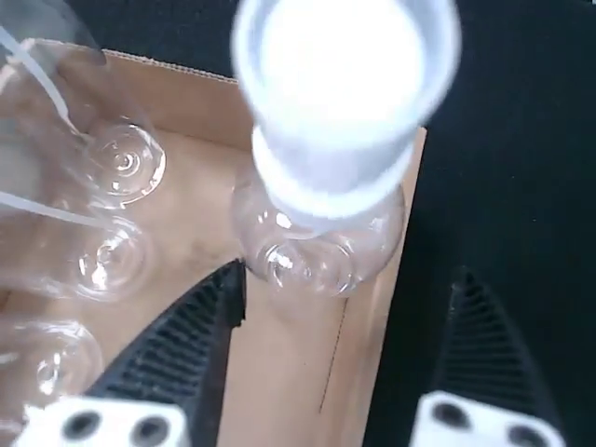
Q: quick q: point (536, 246) under 8.9 cm from the cam?
A: Nope.
Q: What depth would a depth sensor at the camera report for point (466, 345)? A rough figure will do.
A: About 9 cm.
Q: What's the distance between point (466, 345) and point (536, 246)? A rough figure will do.
A: About 11 cm.
Q: Give the depth of point (116, 127) relative to the camera. A rough figure will do.
A: About 19 cm.
Q: Given point (226, 143) and point (135, 359), return the one farther from the camera.
A: Point (226, 143).
Q: farther from camera: point (153, 237) or point (145, 428)?
A: Point (153, 237).
Q: Point (135, 359) to point (226, 143), how far? A rough figure will do.
A: About 12 cm.
